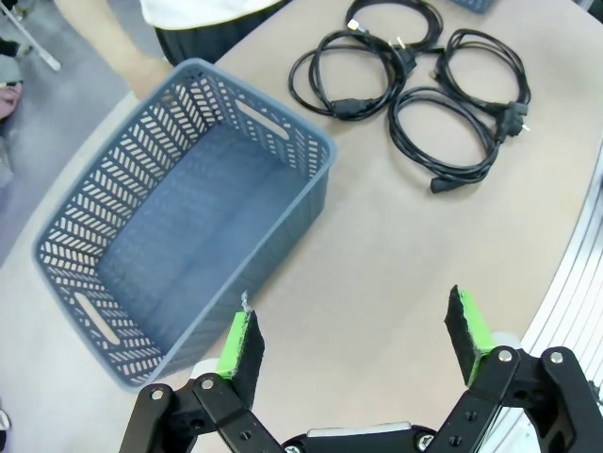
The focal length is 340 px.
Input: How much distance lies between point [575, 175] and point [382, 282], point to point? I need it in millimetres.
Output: 360
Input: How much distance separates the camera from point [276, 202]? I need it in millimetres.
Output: 425
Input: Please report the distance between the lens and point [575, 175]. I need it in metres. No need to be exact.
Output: 0.40
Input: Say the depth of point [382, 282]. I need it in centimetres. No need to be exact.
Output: 39
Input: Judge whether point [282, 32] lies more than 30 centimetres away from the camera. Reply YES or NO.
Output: YES.
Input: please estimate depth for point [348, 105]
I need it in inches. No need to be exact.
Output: 17
